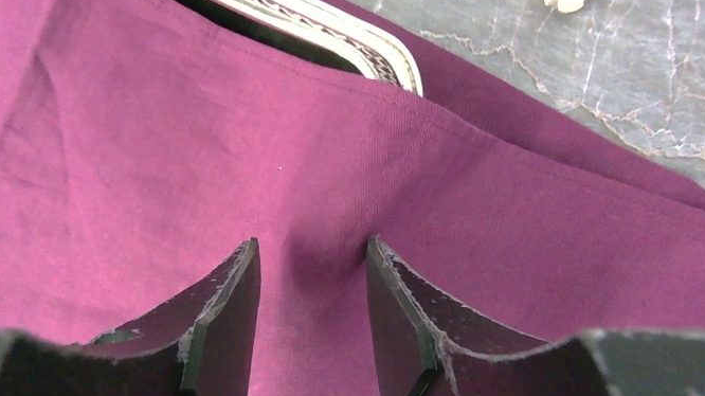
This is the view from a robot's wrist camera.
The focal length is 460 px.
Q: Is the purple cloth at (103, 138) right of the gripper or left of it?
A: left
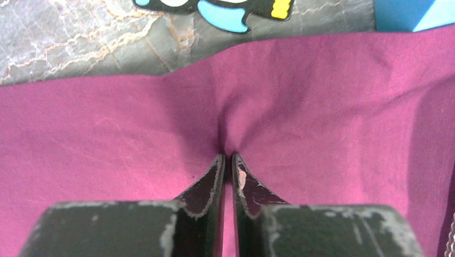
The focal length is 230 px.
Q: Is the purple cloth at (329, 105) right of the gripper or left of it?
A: right
